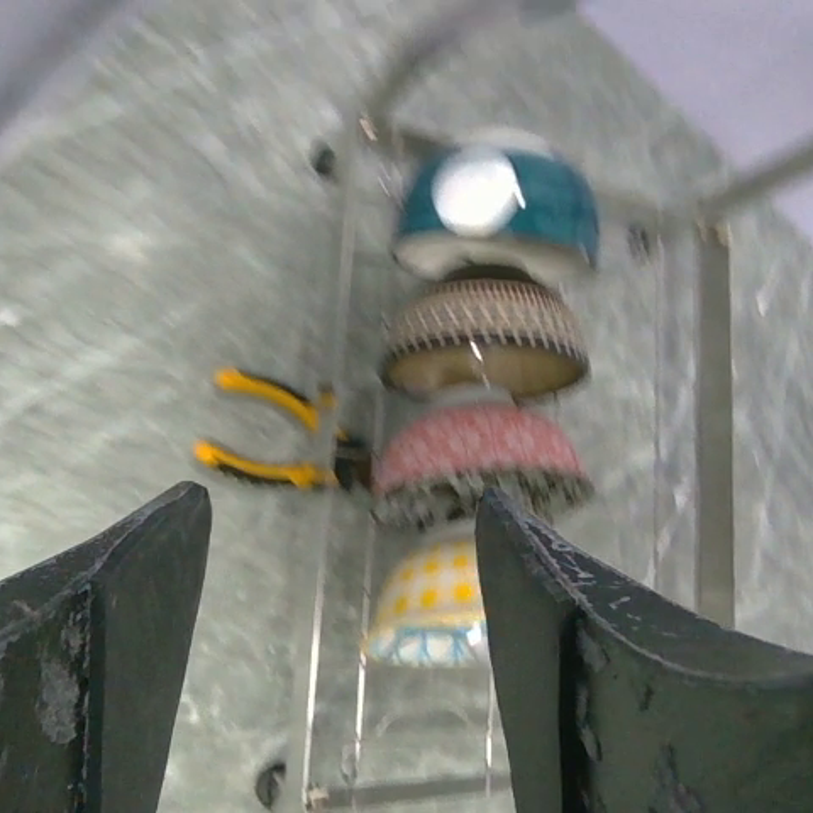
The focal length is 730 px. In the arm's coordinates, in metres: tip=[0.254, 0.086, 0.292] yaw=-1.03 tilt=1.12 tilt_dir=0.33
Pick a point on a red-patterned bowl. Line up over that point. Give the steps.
Red-patterned bowl: at (480, 447)
Where the gripper would land: (154, 525)
Offset right in the picture ≈ 0.125 m
Offset up in the picture ≈ 0.036 m
Picture right, in the arm's axes = (cos(yaw), sin(yaw)) = (cos(-1.03), sin(-1.03)) = (0.515, -0.857)
Picture up, in the arm's axes = (-sin(yaw), cos(yaw)) = (0.857, 0.515)
Move = offset right · picture right + offset up · picture up = 0.125 · (0.515, -0.857) + 0.036 · (0.857, 0.515) = (0.095, -0.089) m
Goal = tip + move = (0.254, 0.086) + (0.095, -0.089) = (0.349, -0.003) m
Distance to move = √(0.095² + (-0.089)²) = 0.130 m
Lined up before moving (within 0.02 m)? 0.130 ≥ 0.02, so no
